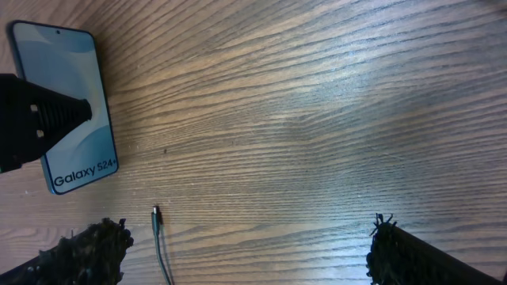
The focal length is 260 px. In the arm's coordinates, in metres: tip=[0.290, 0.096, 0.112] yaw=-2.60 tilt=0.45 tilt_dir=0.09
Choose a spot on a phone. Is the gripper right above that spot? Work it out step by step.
Phone: pixel (53, 50)
Where the gripper would land: (313, 152)
Gap right in the image ~ -0.235 m
Gap up in the image ~ 0.082 m
Image right, in the arm's axes = (cos(yaw), sin(yaw)) = (cos(-2.60), sin(-2.60)) = (-0.857, -0.516)
Image up, in the arm's axes = (-sin(yaw), cos(yaw)) = (0.516, -0.857)
Move = gap right * image right + gap up * image up = -0.235 * (-0.857, -0.516) + 0.082 * (0.516, -0.857) = (0.244, 0.051) m
Goal = tip + move = (0.290, 0.096) + (0.244, 0.051) = (0.534, 0.147) m
Distance to move = sqrt(0.244**2 + 0.051**2) = 0.249 m
Lined up (within 0.02 m)? 0.249 >= 0.02, so no
